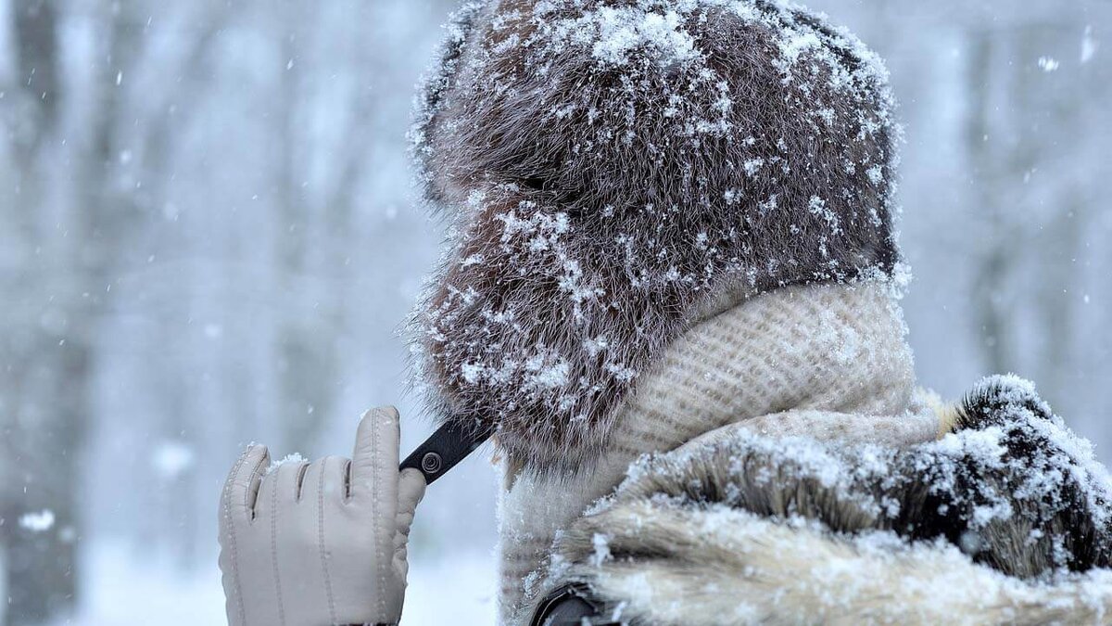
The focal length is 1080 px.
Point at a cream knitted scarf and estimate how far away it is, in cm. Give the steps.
Location: (733, 383)
Edges: (499, 524), (900, 316)
Span in the image = √((900 - 499)² + (524 - 316)²) = 452 px
Actual span ≈ 25.0 cm
Depth = focal length · actual span / span in the image = 1080 · 25.0 / 452 = 59.7 cm
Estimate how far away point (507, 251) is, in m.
0.60
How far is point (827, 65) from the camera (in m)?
0.61
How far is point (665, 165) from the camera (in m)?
0.59
